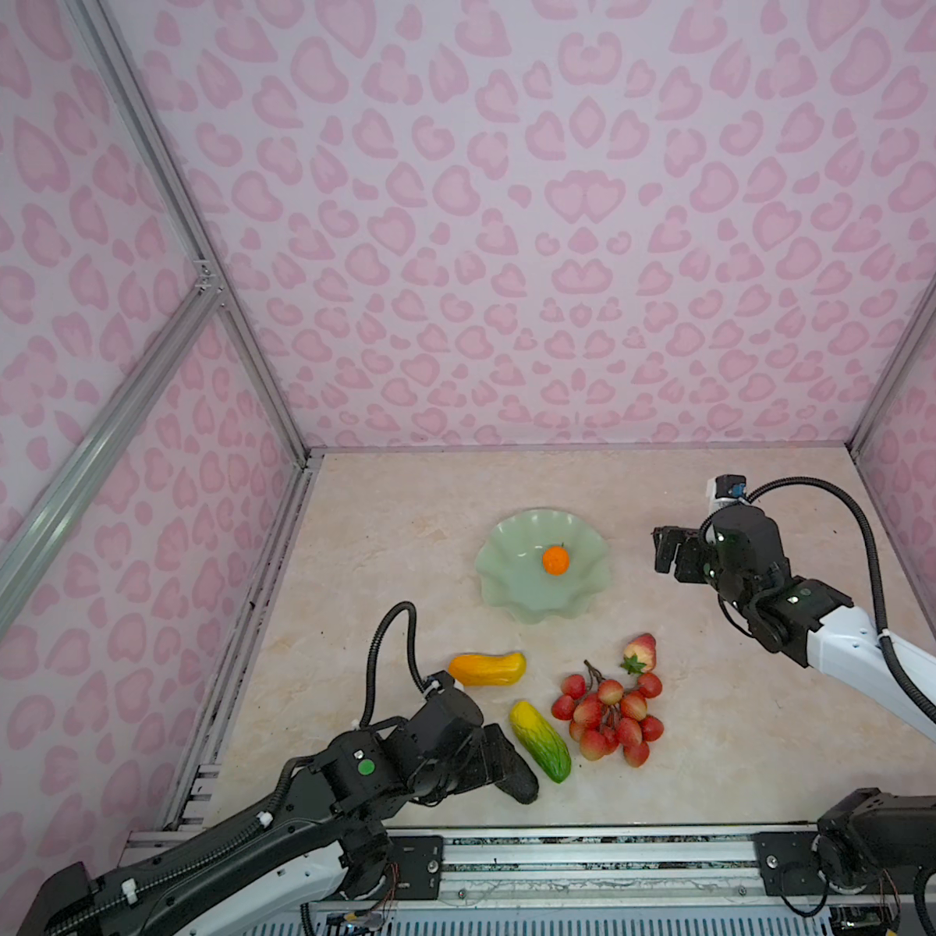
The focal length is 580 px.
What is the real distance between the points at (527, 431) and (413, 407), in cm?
24.1
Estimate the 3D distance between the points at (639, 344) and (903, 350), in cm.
48.1
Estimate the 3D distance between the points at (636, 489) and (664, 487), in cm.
5.7
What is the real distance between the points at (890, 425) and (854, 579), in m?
0.350
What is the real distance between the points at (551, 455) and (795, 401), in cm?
51.1
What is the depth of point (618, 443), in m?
1.255
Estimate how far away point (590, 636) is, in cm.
96.2
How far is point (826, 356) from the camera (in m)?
1.110
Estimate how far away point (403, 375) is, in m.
1.131
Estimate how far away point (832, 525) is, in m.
1.109
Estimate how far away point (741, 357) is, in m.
1.109
